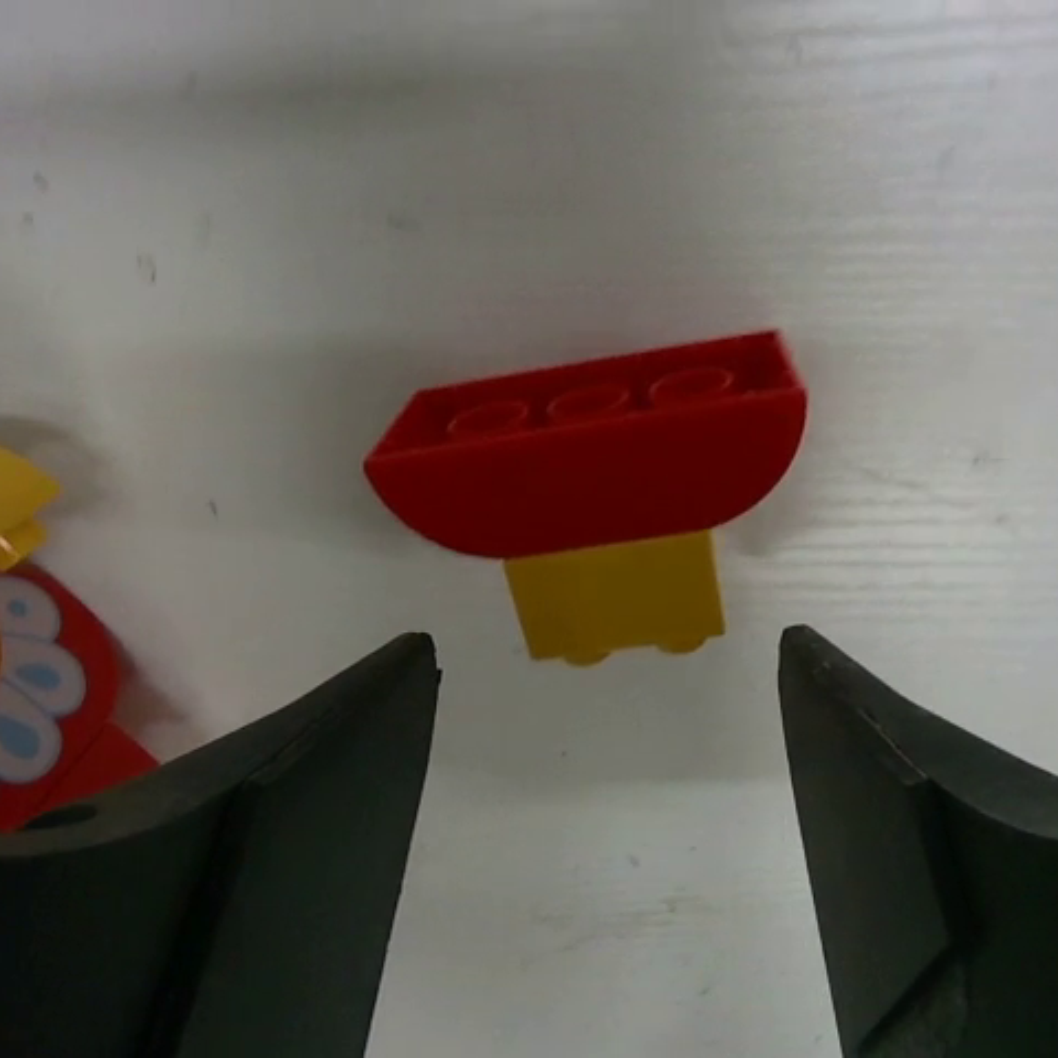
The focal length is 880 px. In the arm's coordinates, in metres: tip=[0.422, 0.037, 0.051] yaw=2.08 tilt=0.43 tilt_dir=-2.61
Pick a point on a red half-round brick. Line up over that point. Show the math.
Red half-round brick: pixel (589, 455)
Spot straight below the gripper: (606, 648)
Error right in the picture: about -0.001 m
Error up in the picture: about 0.039 m
Picture right, in the arm's axes = (cos(yaw), sin(yaw)) = (cos(2.08), sin(2.08)) = (-0.487, 0.873)
Picture up, in the arm's axes = (-sin(yaw), cos(yaw)) = (-0.873, -0.487)
Move = error right * picture right + error up * picture up = -0.001 * (-0.487, 0.873) + 0.039 * (-0.873, -0.487) = (-0.034, -0.020) m
New position = tip + move = (0.422, 0.037) + (-0.034, -0.020) = (0.388, 0.017) m
Length of the move = sqrt((-0.034)^2 + (-0.020)^2) = 0.039 m
Lined up before the move (within 0.02 m)? 0.039 >= 0.02, so no
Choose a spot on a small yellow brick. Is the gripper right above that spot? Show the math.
Small yellow brick: pixel (613, 600)
Spot straight below the gripper: (606, 648)
Error right in the picture: about 0.002 m
Error up in the picture: about 0.015 m
Picture right, in the arm's axes = (cos(yaw), sin(yaw)) = (cos(2.08), sin(2.08)) = (-0.487, 0.873)
Picture up, in the arm's axes = (-sin(yaw), cos(yaw)) = (-0.873, -0.487)
Move = error right * picture right + error up * picture up = 0.002 * (-0.487, 0.873) + 0.015 * (-0.873, -0.487) = (-0.014, -0.006) m
New position = tip + move = (0.422, 0.037) + (-0.014, -0.006) = (0.408, 0.031) m
Length of the move = sqrt((-0.014)^2 + (-0.006)^2) = 0.015 m
Lined up (within 0.02 m)? 0.015 < 0.02, so yes
